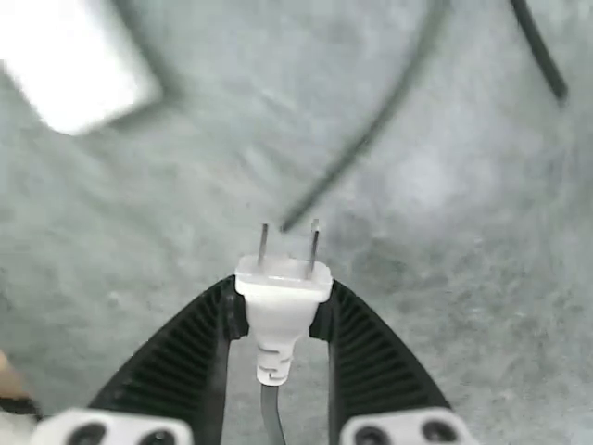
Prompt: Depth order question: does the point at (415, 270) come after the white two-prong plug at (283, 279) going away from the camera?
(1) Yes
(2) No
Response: 1

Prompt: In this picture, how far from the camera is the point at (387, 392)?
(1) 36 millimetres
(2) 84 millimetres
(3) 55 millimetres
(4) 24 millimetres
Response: 2

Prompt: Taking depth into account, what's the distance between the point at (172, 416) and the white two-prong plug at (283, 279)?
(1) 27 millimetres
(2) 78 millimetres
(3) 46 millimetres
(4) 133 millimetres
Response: 3

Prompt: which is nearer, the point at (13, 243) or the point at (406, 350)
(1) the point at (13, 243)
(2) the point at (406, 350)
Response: 2

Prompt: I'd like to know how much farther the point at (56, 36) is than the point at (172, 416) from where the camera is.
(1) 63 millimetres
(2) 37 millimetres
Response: 2

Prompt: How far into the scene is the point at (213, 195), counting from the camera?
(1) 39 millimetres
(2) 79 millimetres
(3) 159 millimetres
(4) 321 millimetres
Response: 3

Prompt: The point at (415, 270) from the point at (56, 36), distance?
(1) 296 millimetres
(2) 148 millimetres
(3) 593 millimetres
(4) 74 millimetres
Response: 2

